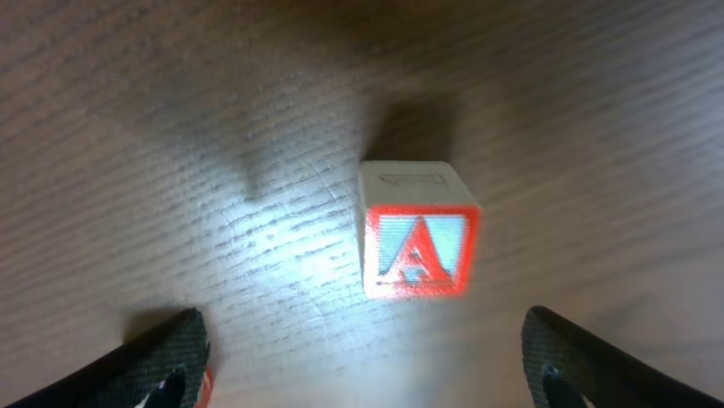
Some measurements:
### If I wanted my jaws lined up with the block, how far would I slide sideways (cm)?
1.6 cm to the right

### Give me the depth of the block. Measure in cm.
roughly 9.2 cm

